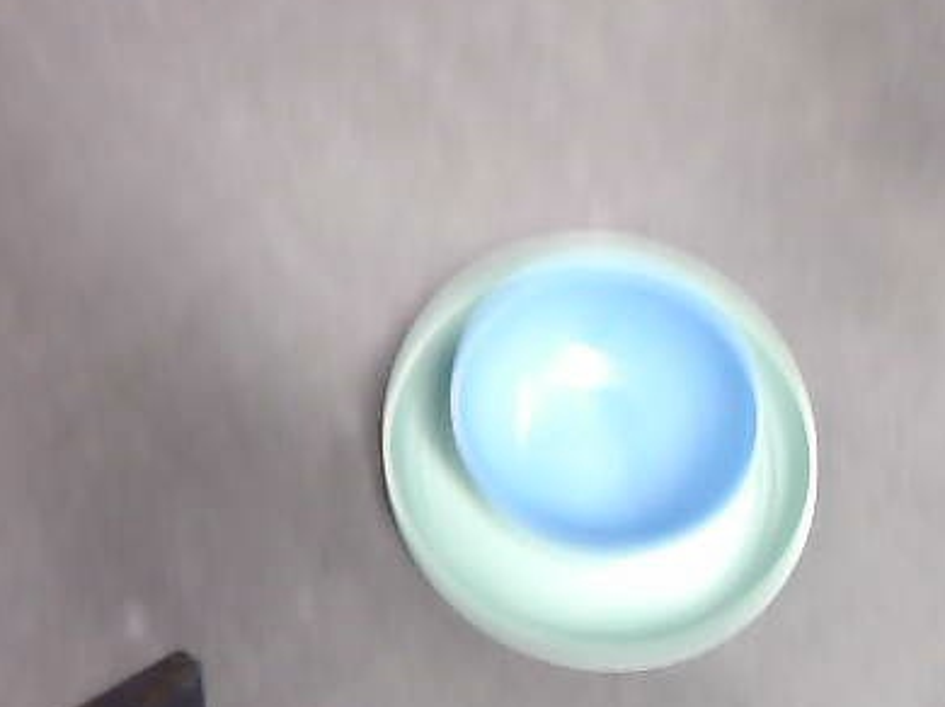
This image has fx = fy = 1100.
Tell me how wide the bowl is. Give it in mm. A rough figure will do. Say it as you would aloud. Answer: one hundred thirty-eight millimetres
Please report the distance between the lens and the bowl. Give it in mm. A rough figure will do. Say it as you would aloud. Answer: five hundred thirty-six millimetres
